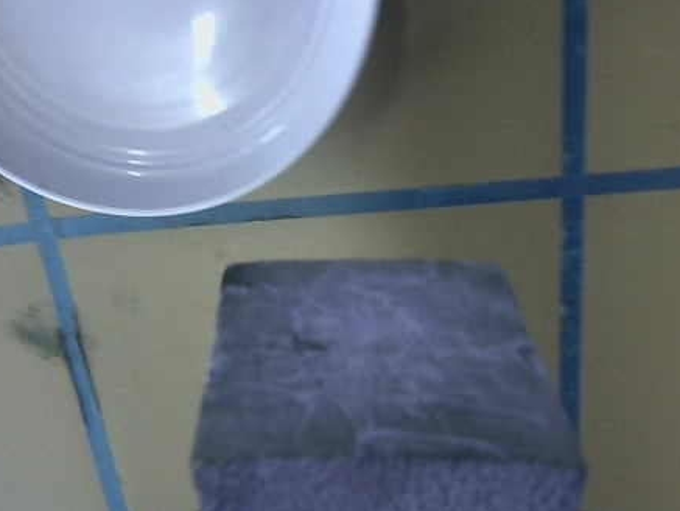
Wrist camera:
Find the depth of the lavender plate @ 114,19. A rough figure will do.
Approx. 29 cm.

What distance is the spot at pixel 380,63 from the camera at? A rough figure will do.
Approx. 29 cm.

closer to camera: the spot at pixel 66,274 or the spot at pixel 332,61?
The spot at pixel 332,61.

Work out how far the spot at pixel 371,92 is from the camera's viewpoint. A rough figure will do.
Approx. 30 cm.

